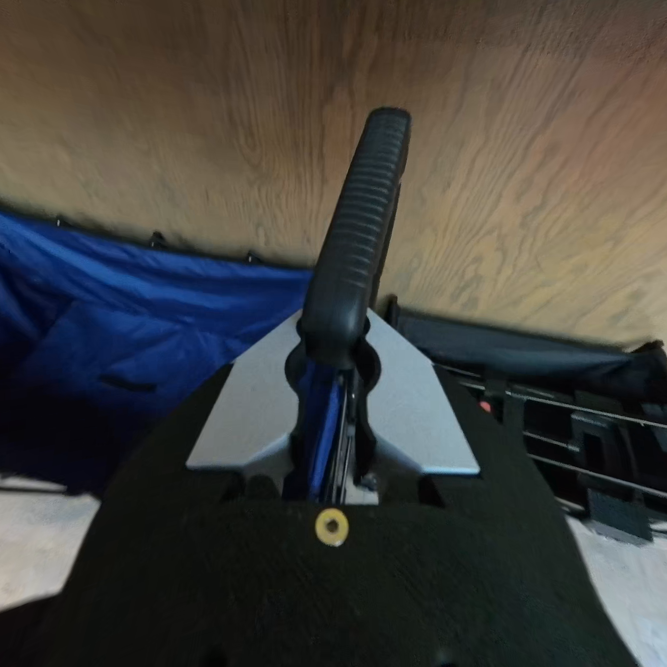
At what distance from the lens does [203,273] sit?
0.697m

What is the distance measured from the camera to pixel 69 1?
37.9cm

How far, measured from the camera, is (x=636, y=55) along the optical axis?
0.327 meters

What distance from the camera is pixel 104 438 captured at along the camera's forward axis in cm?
76.9

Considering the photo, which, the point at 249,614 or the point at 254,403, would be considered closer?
the point at 249,614

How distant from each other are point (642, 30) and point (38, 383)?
1.404 metres

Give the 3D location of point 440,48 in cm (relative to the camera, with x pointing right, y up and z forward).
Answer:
(13.4, 35.8, 35.1)

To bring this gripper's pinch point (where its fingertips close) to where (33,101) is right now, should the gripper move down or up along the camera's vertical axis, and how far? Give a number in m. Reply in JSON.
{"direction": "up", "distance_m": 0.400}

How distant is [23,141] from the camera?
57.1 centimetres

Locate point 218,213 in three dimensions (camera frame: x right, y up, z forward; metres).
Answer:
(-0.260, 0.271, 0.633)

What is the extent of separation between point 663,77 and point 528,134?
0.135 metres

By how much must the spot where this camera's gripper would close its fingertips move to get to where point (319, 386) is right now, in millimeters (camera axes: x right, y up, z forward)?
(-34, -139, 508)

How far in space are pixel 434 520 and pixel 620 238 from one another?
718 millimetres

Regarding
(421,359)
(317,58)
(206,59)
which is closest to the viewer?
(421,359)

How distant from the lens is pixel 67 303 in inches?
36.91

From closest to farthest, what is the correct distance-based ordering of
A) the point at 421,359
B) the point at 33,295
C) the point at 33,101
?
the point at 421,359 < the point at 33,101 < the point at 33,295

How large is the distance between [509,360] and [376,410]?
887mm

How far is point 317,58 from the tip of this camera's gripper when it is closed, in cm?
42.6

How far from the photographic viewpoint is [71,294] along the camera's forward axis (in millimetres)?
902

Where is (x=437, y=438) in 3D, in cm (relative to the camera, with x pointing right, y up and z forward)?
(2.6, -2.6, 7.0)

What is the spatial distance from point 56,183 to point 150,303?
336 mm

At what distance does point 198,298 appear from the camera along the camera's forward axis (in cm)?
79.8

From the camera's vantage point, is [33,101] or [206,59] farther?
[33,101]

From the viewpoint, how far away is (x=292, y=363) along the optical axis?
98mm

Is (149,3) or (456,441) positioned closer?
(456,441)

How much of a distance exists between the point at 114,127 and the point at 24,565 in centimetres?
112.8

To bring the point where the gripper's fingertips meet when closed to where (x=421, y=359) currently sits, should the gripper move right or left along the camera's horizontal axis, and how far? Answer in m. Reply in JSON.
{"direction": "right", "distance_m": 0.030}
